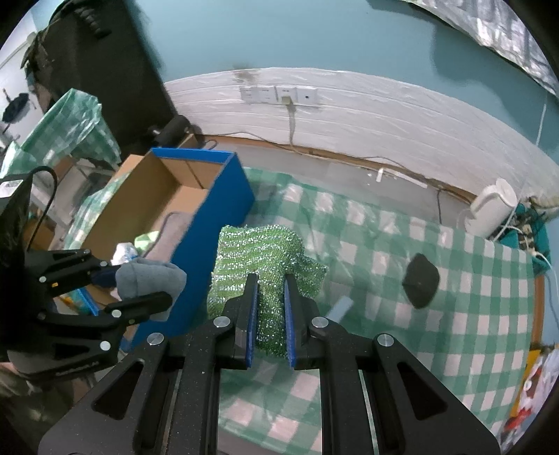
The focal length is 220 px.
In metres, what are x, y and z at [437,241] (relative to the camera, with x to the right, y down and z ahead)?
(0.277, 0.025, 0.277)

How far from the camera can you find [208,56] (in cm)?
68.3

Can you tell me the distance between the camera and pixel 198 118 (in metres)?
1.06

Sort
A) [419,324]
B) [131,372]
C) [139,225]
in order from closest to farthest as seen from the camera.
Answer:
1. [131,372]
2. [419,324]
3. [139,225]

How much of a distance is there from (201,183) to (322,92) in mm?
577

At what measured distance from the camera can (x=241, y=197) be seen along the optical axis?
1.138 feet

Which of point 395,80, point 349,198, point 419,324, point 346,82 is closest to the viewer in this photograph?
point 419,324

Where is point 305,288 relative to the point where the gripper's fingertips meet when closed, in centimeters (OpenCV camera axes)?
(2.2, 0.3, 0.3)

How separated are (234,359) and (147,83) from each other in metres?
1.25

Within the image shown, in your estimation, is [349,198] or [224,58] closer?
[349,198]

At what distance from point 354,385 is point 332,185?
2.833ft

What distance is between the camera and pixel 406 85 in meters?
0.48

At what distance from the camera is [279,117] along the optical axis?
862 millimetres

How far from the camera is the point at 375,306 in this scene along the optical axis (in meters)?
0.27

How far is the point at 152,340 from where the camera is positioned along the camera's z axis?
6.3cm

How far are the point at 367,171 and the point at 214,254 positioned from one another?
0.78 metres

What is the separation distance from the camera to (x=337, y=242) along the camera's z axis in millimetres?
320

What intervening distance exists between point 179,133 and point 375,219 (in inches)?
42.24

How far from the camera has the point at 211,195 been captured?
0.27 metres

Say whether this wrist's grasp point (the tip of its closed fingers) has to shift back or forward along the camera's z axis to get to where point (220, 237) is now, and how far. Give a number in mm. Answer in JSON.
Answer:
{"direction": "forward", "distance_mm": 25}

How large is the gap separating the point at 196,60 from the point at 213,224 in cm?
88.9

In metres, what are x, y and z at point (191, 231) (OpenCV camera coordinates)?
(-0.096, 0.006, 0.252)

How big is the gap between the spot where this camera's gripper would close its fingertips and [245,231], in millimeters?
42

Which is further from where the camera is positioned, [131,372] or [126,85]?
[126,85]

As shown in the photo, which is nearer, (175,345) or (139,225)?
(175,345)

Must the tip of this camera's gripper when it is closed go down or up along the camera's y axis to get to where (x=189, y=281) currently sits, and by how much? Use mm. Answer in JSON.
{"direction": "down", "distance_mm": 38}

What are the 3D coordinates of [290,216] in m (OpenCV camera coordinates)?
(0.033, -0.016, 0.343)
